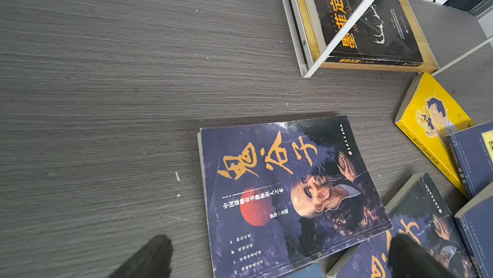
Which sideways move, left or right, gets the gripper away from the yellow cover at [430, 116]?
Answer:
left
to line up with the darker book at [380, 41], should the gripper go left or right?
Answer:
right
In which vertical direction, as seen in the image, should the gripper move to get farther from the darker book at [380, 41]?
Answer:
down
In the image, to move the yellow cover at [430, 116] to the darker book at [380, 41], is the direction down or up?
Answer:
up
